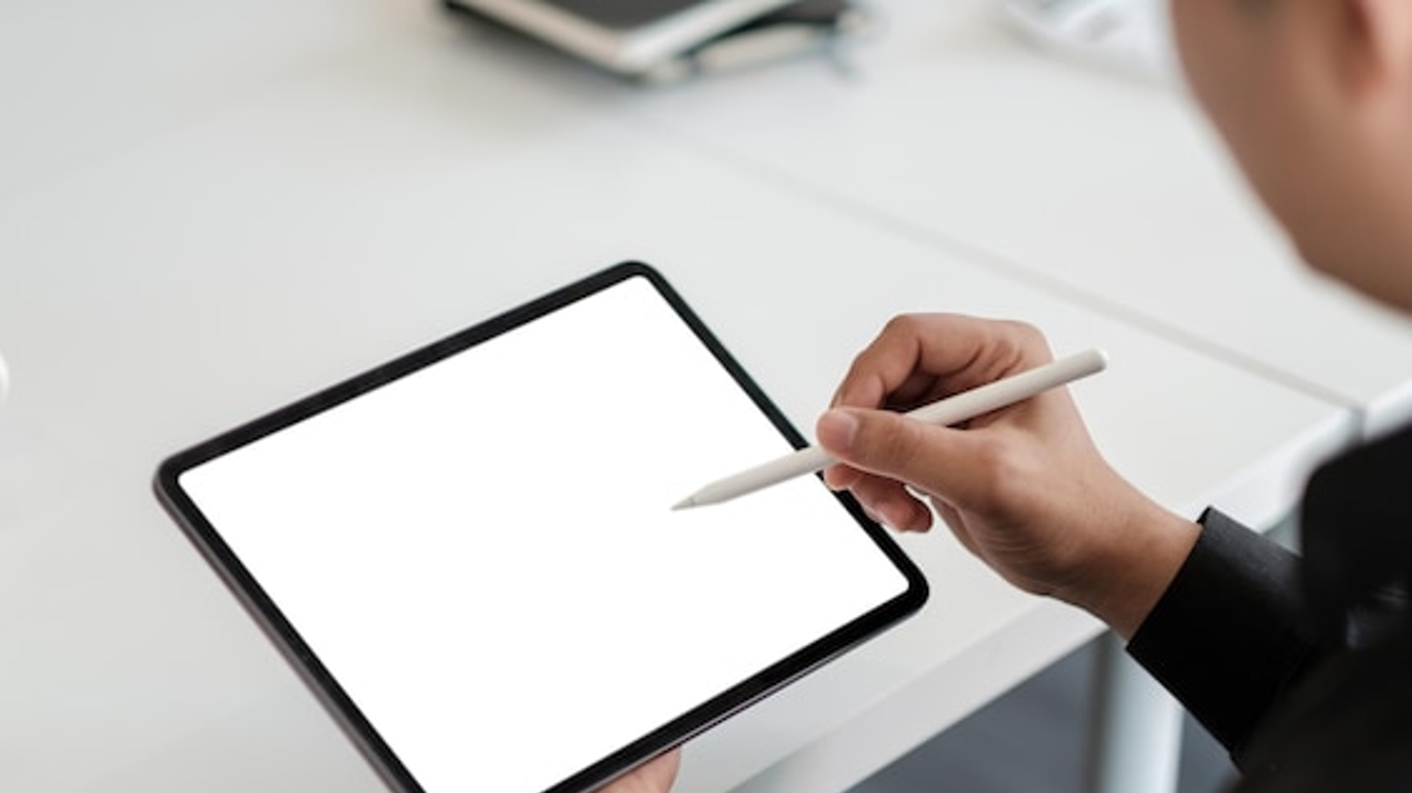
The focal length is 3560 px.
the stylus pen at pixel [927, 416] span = 0.5 feet.
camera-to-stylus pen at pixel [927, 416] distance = 4.1 feet.
